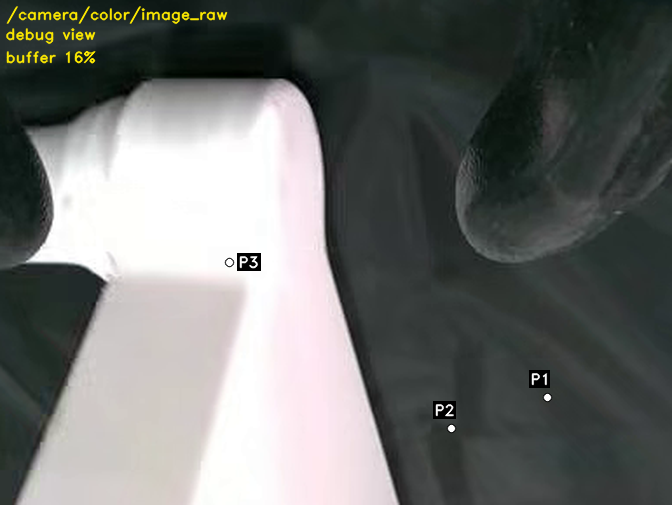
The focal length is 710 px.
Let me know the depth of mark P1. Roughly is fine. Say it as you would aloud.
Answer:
twenty-seven centimetres
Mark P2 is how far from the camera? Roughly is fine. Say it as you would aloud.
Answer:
thirty-one centimetres
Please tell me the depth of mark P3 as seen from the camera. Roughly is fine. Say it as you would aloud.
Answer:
fifteen centimetres
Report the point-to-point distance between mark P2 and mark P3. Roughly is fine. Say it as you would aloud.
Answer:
eighteen centimetres
